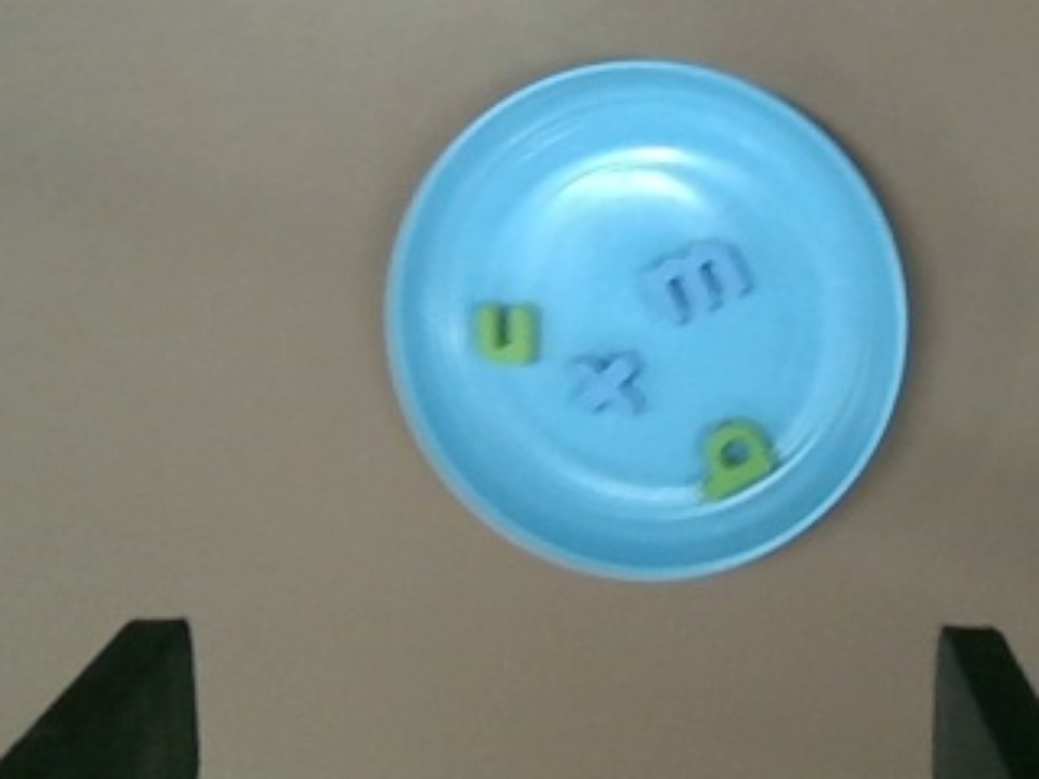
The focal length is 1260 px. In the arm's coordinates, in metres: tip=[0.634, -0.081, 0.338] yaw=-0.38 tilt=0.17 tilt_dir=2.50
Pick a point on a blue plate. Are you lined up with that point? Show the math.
Blue plate: at (650, 296)
Spot straight below the gripper: (754, 341)
Gap right in the image ≈ -0.039 m
Gap up in the image ≈ 0.018 m
Image right, in the arm's axes = (cos(yaw), sin(yaw)) = (cos(-0.38), sin(-0.38)) = (0.929, -0.371)
Image up, in the arm's axes = (-sin(yaw), cos(yaw)) = (0.371, 0.929)
Move = gap right × image right + gap up × image up = -0.039 × (0.929, -0.371) + 0.018 × (0.371, 0.929) = (-0.030, 0.031) m
Target = tip + move = (0.634, -0.081) + (-0.030, 0.031) = (0.604, -0.050) m
Distance to move = √((-0.030)² + 0.031²) = 0.043 m
Lined up (within 0.02 m)? 0.043 ≥ 0.02, so no
